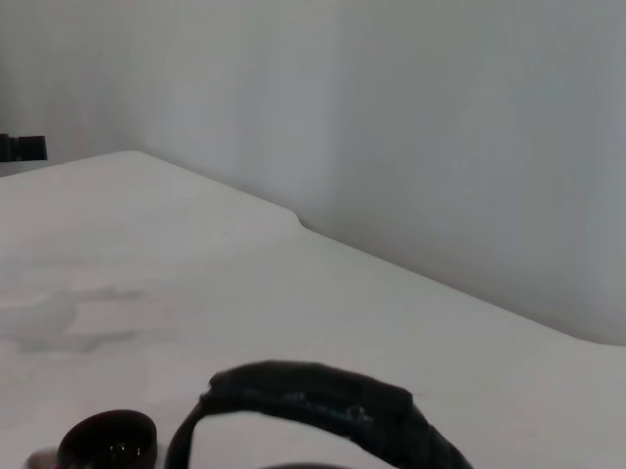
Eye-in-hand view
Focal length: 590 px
which of the spot at x=18, y=254 and the spot at x=557, y=170 does the camera see from farther away
Tell me briefly.
The spot at x=18, y=254 is more distant.

Which is closer to the camera if you compare the spot at x=550, y=82 and the spot at x=206, y=89? Tell me briefly.
Looks like the spot at x=550, y=82.

How much farther away does the spot at x=528, y=162 sit than the spot at x=101, y=398? No need to be exact. Tell me briefly.
Something like 86 millimetres.

Report the depth value at the pale wall at x=440, y=117. No need to be exact. Tell me briefly.
Maybe 538 millimetres.

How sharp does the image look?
It looks rather soft and slightly blurry, with little fine detail.

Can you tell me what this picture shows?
A pale surface meets a plain greyish wall, with a curved black band and a dark round object at the bottom and a small black object at the left edge.

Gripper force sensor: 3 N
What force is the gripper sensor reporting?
The gripper force sensor reads 3 N.

